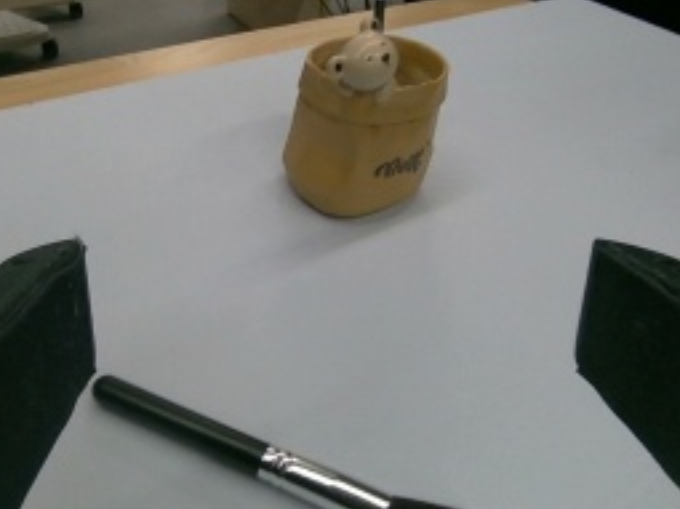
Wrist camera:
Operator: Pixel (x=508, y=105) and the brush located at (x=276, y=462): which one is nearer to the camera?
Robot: That would be the brush located at (x=276, y=462).
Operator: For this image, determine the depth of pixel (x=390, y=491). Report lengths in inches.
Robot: Looks like 8.4 in.
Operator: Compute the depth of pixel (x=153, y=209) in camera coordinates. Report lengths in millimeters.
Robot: Somewhere near 313 mm.
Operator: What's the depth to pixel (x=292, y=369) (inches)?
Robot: Its depth is about 9.7 in.
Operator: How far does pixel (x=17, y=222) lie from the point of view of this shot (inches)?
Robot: Roughly 11.5 in from the viewpoint.
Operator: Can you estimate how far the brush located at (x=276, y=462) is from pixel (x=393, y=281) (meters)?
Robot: Close to 0.119 m.
